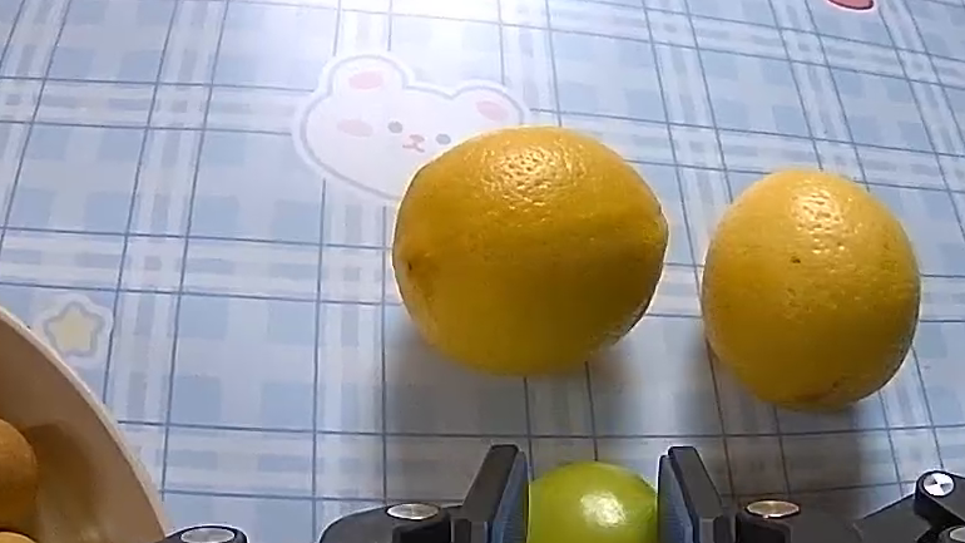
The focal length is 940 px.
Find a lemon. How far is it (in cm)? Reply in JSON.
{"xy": [529, 238], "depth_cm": 18.4}
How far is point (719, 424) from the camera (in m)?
0.23
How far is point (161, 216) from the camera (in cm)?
22.0
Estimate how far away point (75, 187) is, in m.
0.22
